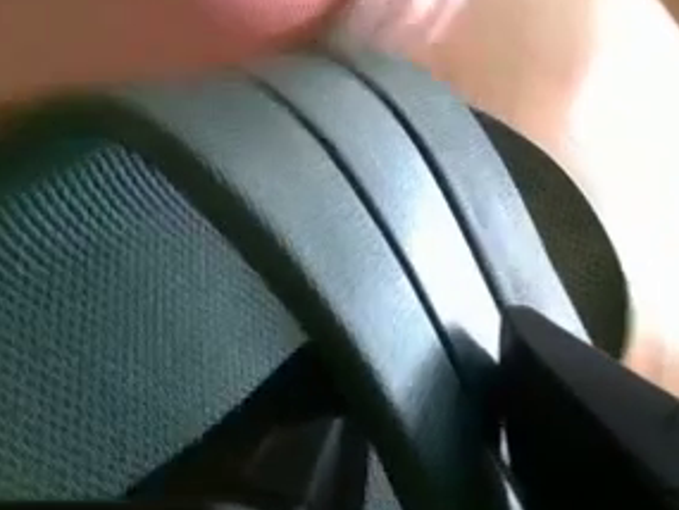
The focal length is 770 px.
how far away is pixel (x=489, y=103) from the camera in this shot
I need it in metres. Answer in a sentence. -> It's about 0.246 m away.
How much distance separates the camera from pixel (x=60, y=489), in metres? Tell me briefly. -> Estimated at 0.108 m.
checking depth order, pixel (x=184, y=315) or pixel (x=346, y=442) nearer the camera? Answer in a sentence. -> Pixel (x=346, y=442) is in front.
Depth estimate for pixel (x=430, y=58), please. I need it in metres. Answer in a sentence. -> It's 0.230 m away.
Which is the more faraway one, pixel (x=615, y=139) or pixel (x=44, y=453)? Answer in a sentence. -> Pixel (x=615, y=139) is deeper.
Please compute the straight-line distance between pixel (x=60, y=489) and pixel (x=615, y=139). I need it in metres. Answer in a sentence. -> They're about 0.256 m apart.
